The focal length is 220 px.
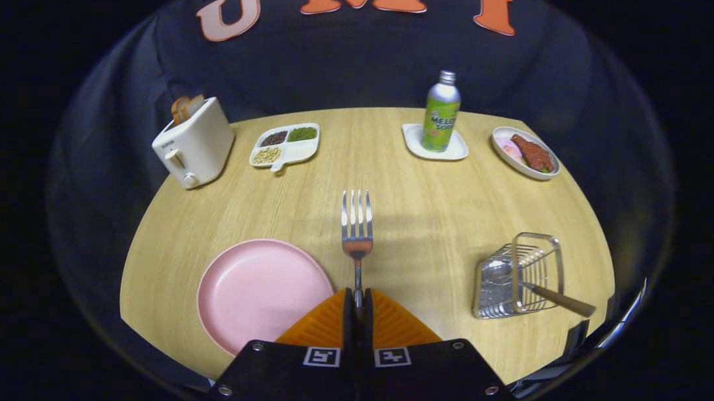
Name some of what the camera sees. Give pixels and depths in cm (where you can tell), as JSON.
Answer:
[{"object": "cream toaster", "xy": [193, 147], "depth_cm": 33.8}, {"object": "fork", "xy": [357, 229]}, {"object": "round bench", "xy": [393, 176], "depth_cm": 39.6}, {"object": "pink plate", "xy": [259, 291], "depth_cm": 25.2}, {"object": "spoon", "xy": [561, 299]}, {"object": "small white tray", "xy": [458, 148], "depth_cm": 43.6}]

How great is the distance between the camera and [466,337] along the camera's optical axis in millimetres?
194

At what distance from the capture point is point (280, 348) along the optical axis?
0.06 m

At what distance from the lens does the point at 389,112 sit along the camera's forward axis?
1.917ft

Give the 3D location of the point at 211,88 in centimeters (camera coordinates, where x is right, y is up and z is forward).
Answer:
(-59.2, 53.0, 60.7)

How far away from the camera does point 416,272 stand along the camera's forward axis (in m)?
0.27

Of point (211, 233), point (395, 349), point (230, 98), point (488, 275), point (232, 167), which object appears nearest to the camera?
point (395, 349)

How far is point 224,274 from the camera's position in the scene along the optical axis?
26.1 centimetres

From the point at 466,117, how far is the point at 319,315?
675 millimetres

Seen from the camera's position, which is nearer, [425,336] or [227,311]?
[425,336]

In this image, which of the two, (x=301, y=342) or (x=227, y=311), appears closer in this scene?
(x=301, y=342)

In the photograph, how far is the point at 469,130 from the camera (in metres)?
0.49

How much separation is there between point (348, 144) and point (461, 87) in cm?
47.2

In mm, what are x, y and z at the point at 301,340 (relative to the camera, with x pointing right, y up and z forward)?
(-26, -73, 76)

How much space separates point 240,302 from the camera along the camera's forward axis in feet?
0.78

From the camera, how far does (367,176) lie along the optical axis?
401 mm

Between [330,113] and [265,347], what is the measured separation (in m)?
0.65

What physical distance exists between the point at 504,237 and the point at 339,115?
54.8cm
